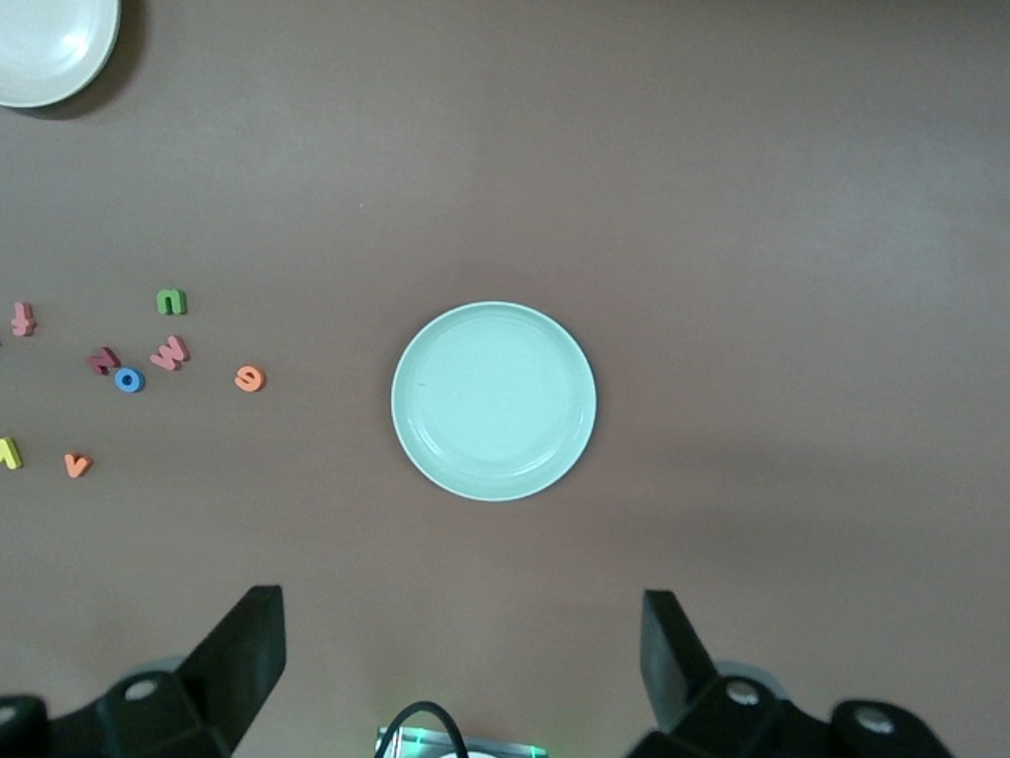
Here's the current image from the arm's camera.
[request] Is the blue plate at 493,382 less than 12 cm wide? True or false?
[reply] False.
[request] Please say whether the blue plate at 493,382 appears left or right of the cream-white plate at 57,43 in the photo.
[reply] right
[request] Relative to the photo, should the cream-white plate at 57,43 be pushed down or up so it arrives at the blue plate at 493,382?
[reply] down
